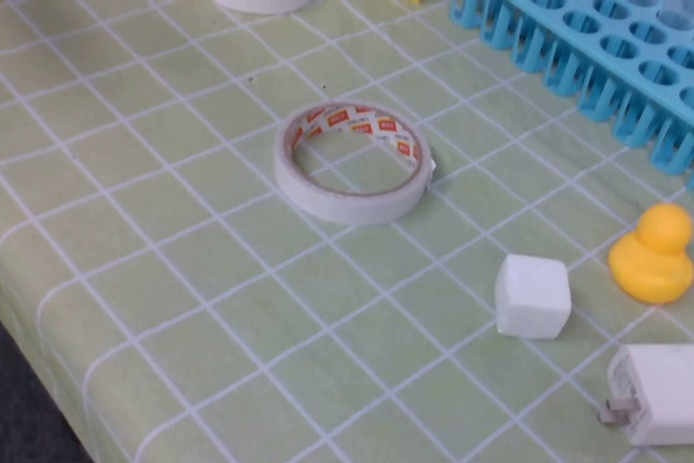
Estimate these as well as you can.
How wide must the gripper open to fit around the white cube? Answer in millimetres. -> 41 millimeters
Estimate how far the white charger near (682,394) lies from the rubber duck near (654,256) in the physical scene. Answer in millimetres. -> 97 millimeters
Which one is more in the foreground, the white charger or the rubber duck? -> the white charger
